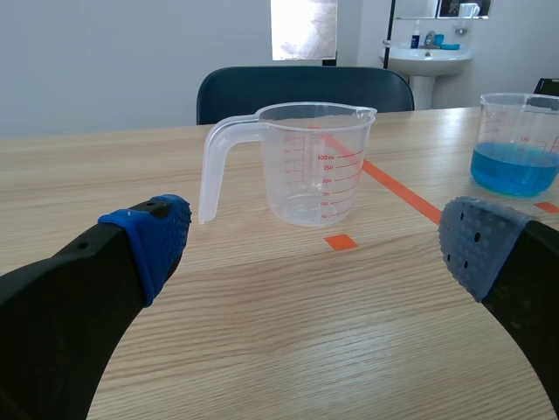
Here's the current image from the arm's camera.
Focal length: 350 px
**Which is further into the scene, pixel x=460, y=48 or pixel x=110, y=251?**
pixel x=460, y=48

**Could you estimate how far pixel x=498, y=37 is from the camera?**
about 2335mm

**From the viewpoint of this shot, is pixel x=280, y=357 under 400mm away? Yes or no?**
yes

